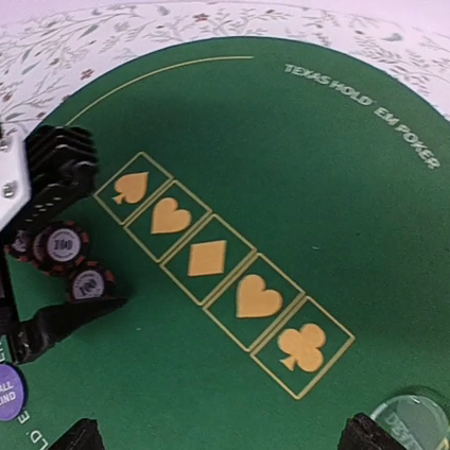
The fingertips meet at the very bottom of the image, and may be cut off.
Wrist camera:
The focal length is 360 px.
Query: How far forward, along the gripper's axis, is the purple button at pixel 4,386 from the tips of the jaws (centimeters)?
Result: 11.2 centimeters or so.
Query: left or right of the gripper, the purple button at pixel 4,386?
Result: Confirmed: left.
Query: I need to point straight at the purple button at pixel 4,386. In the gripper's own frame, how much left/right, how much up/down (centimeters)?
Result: Move the gripper 17.1 centimeters left and 11.3 centimeters down.
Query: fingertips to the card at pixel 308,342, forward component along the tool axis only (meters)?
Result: Approximately 0.117 meters.
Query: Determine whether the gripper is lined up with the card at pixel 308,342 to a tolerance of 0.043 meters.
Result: no
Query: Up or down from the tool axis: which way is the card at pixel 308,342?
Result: In gripper coordinates, pointing straight at the card at pixel 308,342 requires the gripper to move down.
